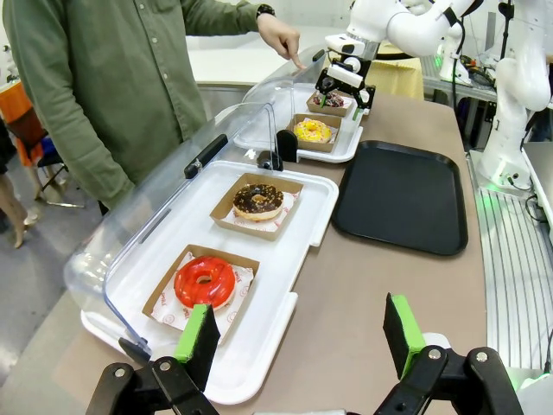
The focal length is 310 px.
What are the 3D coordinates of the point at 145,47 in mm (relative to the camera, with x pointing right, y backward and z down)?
(-269, -504, -346)

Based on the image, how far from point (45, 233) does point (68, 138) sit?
2067 millimetres

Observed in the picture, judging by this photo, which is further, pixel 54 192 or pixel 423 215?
pixel 54 192

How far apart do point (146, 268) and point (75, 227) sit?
191.9 cm

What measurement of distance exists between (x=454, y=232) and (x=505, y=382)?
52.6cm

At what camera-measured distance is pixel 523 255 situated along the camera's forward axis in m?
0.627

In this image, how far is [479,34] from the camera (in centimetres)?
195.2

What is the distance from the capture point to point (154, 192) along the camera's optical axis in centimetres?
37.4

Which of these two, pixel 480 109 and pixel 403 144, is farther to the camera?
pixel 480 109

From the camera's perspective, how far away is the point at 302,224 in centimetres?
56.3

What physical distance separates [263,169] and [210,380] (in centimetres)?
44.2

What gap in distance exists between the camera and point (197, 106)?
691 mm

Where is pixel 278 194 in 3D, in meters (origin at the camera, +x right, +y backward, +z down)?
(-0.008, -0.591, -0.057)

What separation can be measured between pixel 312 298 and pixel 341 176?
0.317 m

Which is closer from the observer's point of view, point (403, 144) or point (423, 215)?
point (423, 215)

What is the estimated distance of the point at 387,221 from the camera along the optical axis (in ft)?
1.844

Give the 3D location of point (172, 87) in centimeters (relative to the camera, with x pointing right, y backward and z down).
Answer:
(-23.3, -59.0, -28.8)

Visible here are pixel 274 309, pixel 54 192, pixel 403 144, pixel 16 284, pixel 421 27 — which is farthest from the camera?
pixel 54 192

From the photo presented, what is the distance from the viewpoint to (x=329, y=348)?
395mm

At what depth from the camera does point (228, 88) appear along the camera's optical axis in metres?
1.255

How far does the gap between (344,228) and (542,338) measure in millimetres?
502

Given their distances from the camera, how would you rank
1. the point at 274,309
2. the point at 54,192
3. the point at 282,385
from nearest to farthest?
the point at 282,385 < the point at 274,309 < the point at 54,192

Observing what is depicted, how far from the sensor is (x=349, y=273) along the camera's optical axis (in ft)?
1.590
